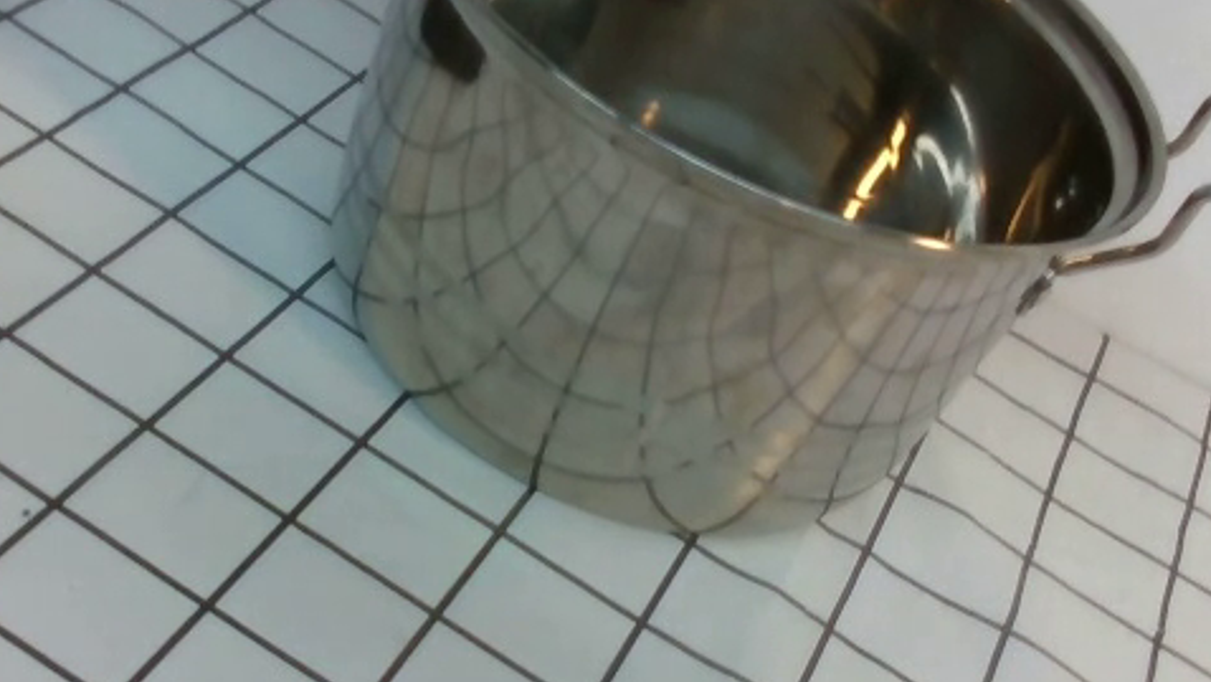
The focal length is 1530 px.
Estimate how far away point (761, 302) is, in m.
0.390
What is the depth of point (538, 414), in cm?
44.3
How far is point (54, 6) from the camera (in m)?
0.542
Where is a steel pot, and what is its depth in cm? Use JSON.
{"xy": [703, 267], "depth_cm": 38.3}
